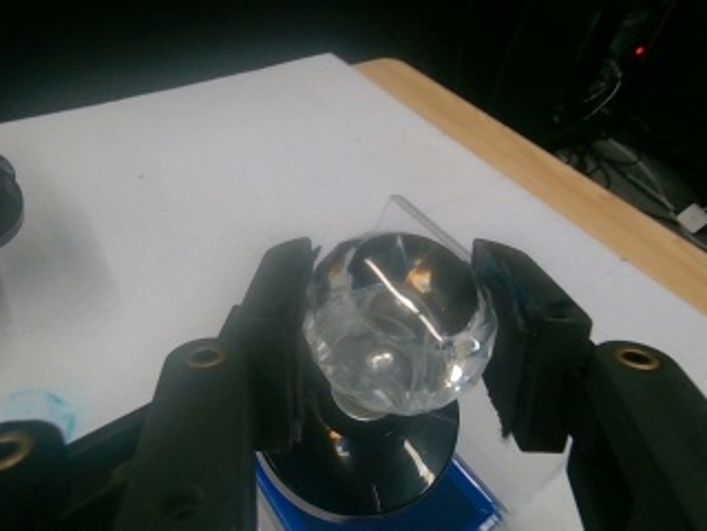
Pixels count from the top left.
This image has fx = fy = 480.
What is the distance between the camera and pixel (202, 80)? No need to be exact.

19 inches

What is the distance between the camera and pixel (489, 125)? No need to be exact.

21 inches

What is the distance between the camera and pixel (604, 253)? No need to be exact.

14 inches

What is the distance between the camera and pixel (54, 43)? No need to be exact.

21 inches

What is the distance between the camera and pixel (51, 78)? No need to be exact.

22 inches

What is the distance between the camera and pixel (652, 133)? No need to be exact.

68 inches

